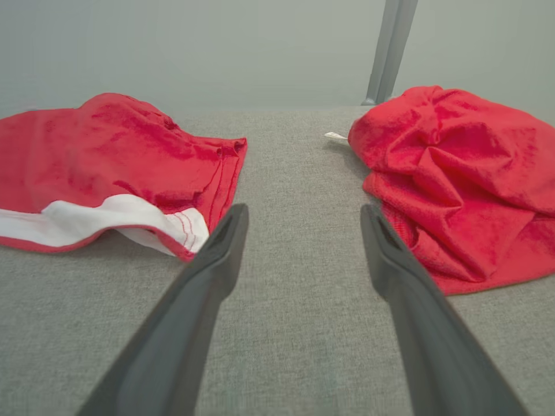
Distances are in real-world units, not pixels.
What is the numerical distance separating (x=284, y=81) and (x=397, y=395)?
65.2cm

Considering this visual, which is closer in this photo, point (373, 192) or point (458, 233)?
point (458, 233)

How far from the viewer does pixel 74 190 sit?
0.23m

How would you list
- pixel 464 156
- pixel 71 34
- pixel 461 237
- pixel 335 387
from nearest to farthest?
pixel 335 387 → pixel 461 237 → pixel 464 156 → pixel 71 34

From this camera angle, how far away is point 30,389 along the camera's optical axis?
161 mm

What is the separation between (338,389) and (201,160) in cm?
22.5

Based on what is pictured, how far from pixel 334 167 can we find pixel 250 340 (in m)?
0.18

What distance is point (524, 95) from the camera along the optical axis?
0.74 meters

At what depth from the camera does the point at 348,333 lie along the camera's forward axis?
0.18 m

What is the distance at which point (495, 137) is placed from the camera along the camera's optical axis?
0.22 metres

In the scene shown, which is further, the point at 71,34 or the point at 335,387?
the point at 71,34

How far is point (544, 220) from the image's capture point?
20.3cm

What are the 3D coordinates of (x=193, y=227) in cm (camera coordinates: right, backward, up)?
(-6.1, -21.2, -1.4)

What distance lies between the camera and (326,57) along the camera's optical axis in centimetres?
63.1

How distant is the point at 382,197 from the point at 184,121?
26.8 centimetres

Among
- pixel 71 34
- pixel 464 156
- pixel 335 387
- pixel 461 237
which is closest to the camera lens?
pixel 335 387

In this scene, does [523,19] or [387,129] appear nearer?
[387,129]

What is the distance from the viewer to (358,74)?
668 mm

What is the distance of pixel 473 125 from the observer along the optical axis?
0.766ft

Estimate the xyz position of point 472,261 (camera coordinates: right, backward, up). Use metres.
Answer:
(0.137, -0.190, -0.038)

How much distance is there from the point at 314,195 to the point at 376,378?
0.482 ft

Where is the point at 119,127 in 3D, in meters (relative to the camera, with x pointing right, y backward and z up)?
(-0.144, -0.264, 0.074)

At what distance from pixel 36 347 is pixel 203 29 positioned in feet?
1.98
